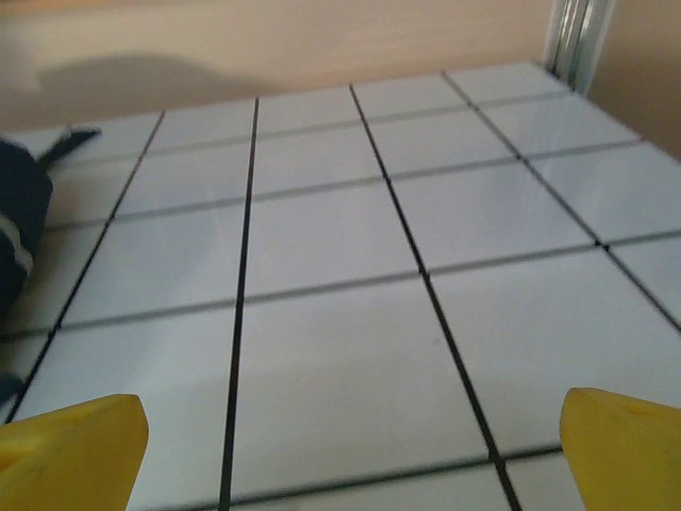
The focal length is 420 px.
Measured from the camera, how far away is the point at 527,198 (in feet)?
0.886

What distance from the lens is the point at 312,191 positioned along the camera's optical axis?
0.299 metres

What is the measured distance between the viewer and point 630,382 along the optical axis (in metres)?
0.170

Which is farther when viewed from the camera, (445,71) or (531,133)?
(445,71)

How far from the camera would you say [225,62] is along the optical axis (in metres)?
0.441

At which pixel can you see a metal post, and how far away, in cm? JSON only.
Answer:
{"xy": [575, 36], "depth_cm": 44.0}

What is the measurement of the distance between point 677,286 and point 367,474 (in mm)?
176

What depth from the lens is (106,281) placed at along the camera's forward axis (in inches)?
9.75

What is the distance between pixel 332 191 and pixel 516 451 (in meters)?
0.199

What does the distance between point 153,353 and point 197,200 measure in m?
0.135

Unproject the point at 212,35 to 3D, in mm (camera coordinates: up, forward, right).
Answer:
(228, 424, -130)

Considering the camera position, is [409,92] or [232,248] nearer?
[232,248]

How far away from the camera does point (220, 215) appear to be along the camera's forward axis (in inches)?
11.35

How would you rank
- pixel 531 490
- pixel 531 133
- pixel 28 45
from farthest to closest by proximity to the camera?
pixel 28 45 > pixel 531 133 > pixel 531 490

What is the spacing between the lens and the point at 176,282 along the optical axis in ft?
0.791

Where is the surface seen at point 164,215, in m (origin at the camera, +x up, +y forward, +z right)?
(0.031, 0.295, -0.124)

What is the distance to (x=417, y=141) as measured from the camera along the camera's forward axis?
0.341 metres

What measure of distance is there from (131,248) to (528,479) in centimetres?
25.0
